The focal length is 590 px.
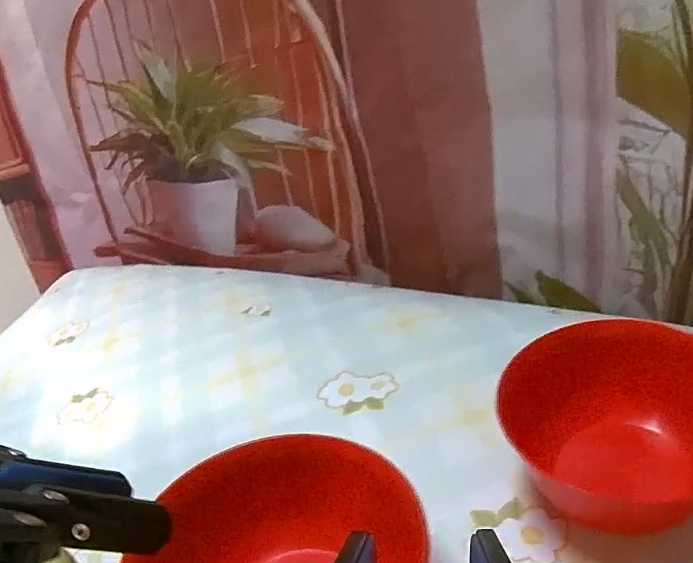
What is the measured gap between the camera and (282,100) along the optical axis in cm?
51.4

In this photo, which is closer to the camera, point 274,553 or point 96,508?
point 96,508

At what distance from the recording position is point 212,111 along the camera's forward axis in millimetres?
562

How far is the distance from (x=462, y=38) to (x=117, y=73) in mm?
397

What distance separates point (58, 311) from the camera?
22.21 inches

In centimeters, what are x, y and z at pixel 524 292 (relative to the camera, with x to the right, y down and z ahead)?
(14.9, 0.7, 48.6)

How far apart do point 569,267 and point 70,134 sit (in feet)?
2.070

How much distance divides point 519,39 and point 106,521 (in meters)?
0.378

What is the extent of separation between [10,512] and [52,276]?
885 mm

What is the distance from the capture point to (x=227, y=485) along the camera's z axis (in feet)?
0.794

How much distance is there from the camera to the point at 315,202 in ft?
1.833

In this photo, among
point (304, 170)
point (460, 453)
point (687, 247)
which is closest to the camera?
point (460, 453)

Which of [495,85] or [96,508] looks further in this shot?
[495,85]

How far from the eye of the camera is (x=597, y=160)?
1.285 feet

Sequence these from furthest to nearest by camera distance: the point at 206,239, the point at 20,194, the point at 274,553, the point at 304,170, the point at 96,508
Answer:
the point at 20,194 → the point at 206,239 → the point at 304,170 → the point at 274,553 → the point at 96,508

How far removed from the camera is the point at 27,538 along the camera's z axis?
13.5cm

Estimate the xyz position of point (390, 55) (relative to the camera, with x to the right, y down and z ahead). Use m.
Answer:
(0.029, -0.178, 0.439)

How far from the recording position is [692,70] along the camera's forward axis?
1.047ft

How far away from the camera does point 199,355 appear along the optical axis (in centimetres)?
42.5

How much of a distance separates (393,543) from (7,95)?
84.0cm

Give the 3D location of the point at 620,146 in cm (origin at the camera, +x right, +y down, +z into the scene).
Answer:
(18.5, -10.2, 37.6)

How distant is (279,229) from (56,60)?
0.386 m

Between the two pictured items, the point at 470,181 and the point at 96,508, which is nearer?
the point at 96,508
